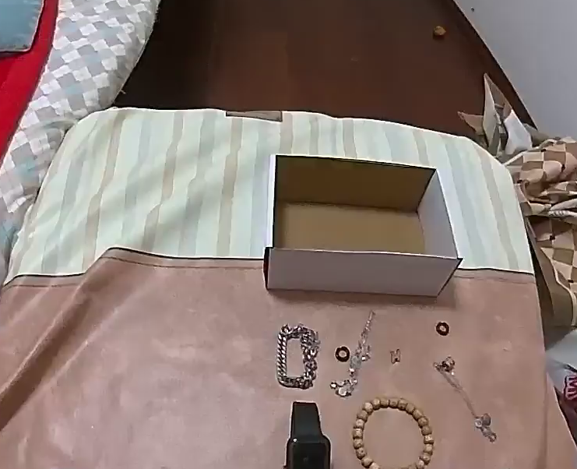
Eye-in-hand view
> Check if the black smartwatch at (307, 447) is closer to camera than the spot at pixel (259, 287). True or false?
true
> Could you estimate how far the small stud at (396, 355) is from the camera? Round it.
Close to 44 centimeters.
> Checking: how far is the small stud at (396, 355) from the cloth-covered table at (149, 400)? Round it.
Best guess: 23 centimeters.
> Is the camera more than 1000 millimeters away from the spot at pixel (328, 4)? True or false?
true
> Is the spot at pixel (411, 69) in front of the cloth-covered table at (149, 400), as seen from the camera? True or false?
false
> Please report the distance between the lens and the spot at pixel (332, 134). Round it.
Estimated at 62 centimeters.
